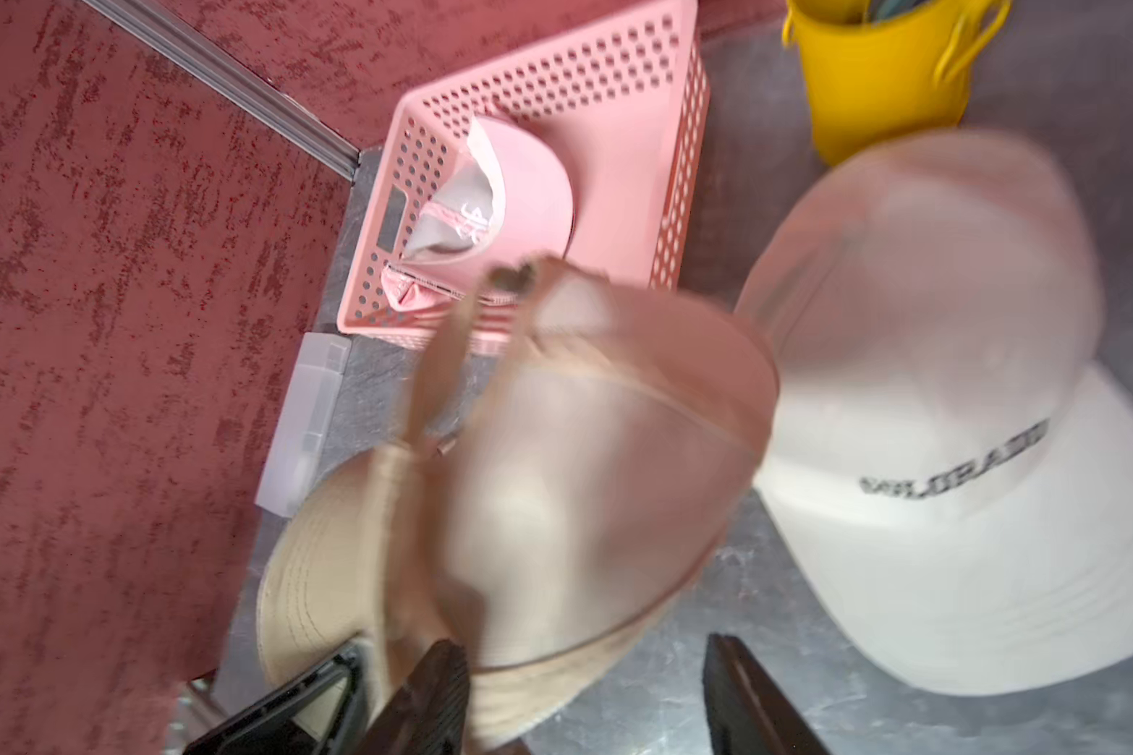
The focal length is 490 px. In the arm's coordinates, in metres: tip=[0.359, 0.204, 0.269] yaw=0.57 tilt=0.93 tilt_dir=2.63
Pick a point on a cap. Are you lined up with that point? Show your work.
Cap: pixel (980, 500)
Where the gripper would land if lowered vertically: (801, 598)
Offset right in the image ≈ 0.094 m
Offset up in the image ≈ 0.048 m
Image right, in the arm's axes = (cos(yaw), sin(yaw)) = (cos(0.57), sin(0.57)) = (0.842, 0.540)
Image up, in the arm's axes = (-sin(yaw), cos(yaw)) = (-0.540, 0.842)
Move = offset right × image right + offset up × image up = 0.094 × (0.842, 0.540) + 0.048 × (-0.540, 0.842) = (0.053, 0.091) m
New position = tip + move = (0.359, 0.204) + (0.053, 0.091) = (0.412, 0.295) m
Distance to move = √(0.053² + 0.091²) = 0.105 m
Lined up (within 0.02 m)? 0.105 ≥ 0.02, so no
